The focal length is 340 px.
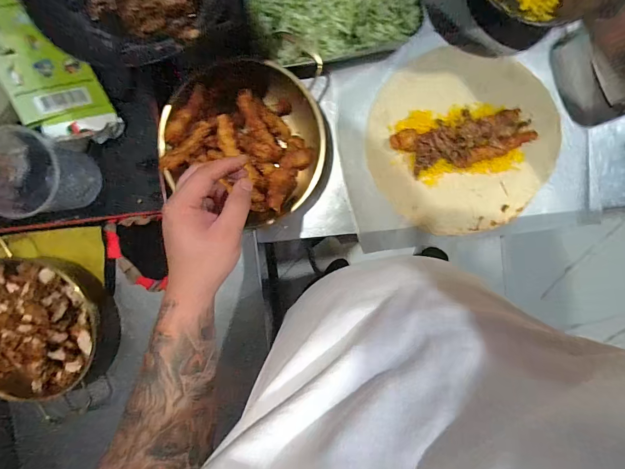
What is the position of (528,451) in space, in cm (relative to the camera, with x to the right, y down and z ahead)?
(10.3, 10.4, 16.5)

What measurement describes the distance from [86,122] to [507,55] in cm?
60.6

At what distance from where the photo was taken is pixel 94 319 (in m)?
0.536

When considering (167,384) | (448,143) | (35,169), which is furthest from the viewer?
(35,169)

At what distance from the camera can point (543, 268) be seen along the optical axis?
4.320 ft

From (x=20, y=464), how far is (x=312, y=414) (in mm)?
621

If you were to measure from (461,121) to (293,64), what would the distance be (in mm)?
244

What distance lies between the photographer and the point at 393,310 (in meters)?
0.273

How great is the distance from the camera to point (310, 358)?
0.266m

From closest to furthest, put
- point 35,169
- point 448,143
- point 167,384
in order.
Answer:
point 167,384
point 448,143
point 35,169

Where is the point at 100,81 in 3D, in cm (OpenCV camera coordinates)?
(-31.1, -22.4, 50.3)

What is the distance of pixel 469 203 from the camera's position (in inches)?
20.01

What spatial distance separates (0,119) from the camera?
1.551 feet

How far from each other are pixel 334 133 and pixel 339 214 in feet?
0.576

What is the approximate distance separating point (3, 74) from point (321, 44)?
424mm

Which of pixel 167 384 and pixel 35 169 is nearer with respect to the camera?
pixel 167 384

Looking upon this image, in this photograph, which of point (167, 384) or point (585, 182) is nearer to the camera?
point (167, 384)

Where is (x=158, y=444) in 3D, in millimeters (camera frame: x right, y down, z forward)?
(-137, 187, 306)

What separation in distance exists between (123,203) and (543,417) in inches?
23.81

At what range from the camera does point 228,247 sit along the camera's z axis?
0.321 m

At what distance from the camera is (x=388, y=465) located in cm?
19.2

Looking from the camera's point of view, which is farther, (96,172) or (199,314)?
(96,172)

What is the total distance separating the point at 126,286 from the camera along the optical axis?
578 mm
